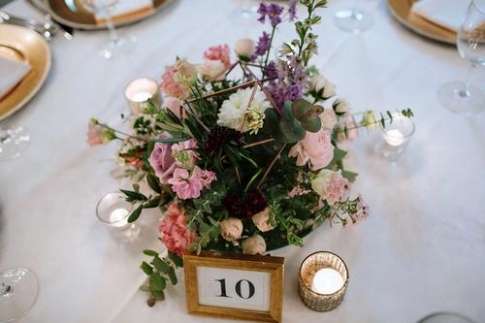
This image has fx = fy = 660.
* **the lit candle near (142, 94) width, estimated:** 0.058 m
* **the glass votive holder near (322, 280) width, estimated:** 0.065 m
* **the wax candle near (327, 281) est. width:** 0.042 m
